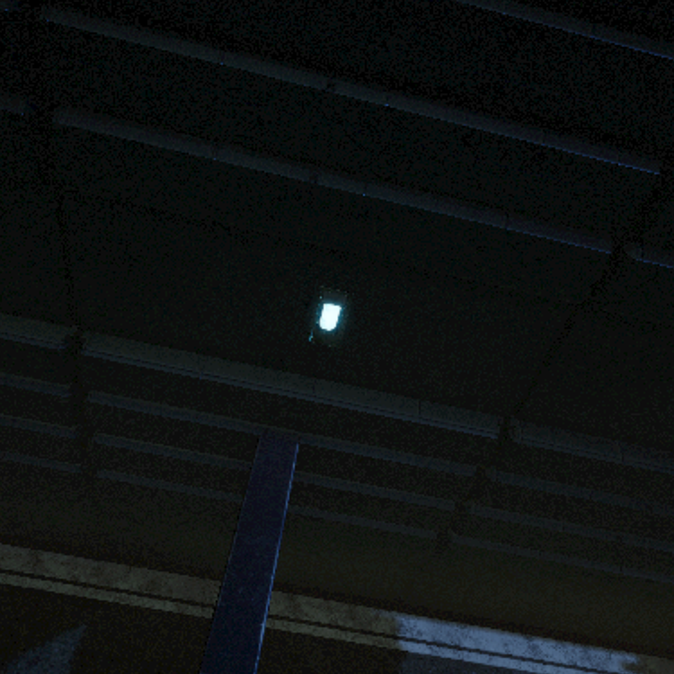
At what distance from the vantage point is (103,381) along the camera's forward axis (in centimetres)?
800

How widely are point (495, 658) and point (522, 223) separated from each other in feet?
31.6

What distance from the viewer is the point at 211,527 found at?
35.2ft

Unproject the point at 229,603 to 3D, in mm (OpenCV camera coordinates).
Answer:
(-1198, 2981, 6658)

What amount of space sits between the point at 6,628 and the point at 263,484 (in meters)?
6.31

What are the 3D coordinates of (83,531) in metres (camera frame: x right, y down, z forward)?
(-4.76, 3.64, 11.23)

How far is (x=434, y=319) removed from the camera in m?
6.97

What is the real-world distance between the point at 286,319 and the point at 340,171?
2127mm

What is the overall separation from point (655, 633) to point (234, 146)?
12.7 m

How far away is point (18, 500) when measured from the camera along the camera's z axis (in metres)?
10.7

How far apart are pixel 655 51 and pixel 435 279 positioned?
302 centimetres

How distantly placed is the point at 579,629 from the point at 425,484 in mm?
6294

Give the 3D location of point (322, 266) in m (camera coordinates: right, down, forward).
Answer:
(-0.15, -0.82, 6.62)

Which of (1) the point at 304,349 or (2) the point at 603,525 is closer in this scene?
(1) the point at 304,349

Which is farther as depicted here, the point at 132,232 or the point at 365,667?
the point at 365,667

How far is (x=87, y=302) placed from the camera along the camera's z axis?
7357mm

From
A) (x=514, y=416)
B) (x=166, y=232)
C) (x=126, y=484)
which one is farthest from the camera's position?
(x=126, y=484)

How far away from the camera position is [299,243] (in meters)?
6.44

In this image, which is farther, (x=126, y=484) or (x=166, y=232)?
(x=126, y=484)

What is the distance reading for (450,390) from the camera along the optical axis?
776 centimetres

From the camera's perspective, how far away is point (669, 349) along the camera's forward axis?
22.7 feet

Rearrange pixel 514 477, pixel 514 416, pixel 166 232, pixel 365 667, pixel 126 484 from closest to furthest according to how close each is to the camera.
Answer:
pixel 166 232 → pixel 514 416 → pixel 514 477 → pixel 126 484 → pixel 365 667

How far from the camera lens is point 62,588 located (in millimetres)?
11136
